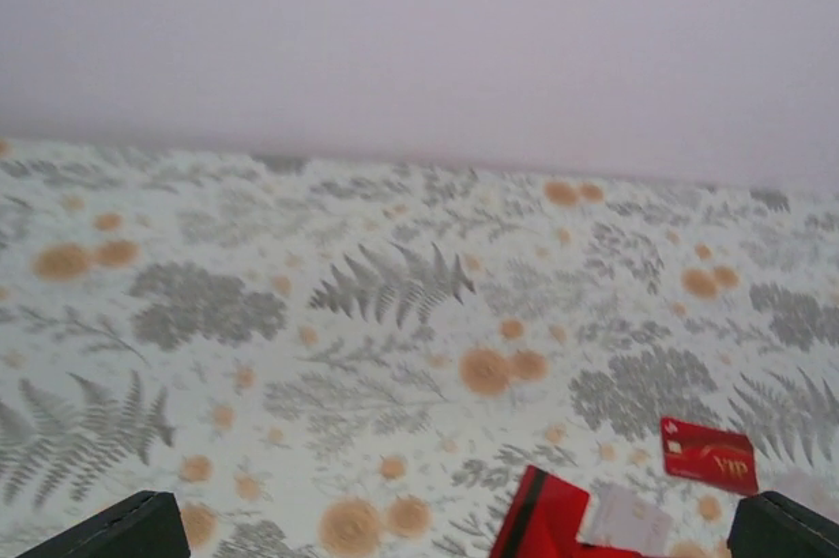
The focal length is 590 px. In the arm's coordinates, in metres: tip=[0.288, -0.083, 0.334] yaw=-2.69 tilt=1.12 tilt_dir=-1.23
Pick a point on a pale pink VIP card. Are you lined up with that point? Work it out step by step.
Pale pink VIP card: at (628, 523)
Going straight down, the gripper lands: below the image
Offset right in the image ≈ 0.206 m
Offset up in the image ≈ 0.122 m
Image right, in the arm's axes = (cos(yaw), sin(yaw)) = (cos(-2.69), sin(-2.69)) = (-0.900, -0.436)
Image up, in the arm's axes = (-sin(yaw), cos(yaw)) = (0.436, -0.900)
Move = offset right · image right + offset up · image up = 0.206 · (-0.900, -0.436) + 0.122 · (0.436, -0.900) = (-0.132, -0.200) m
Target = tip + move = (0.288, -0.083) + (-0.132, -0.200) = (0.156, -0.283) m
Length of the move = √((-0.132)² + (-0.200)²) = 0.240 m
Lined up (within 0.02 m)? 0.240 ≥ 0.02, so no
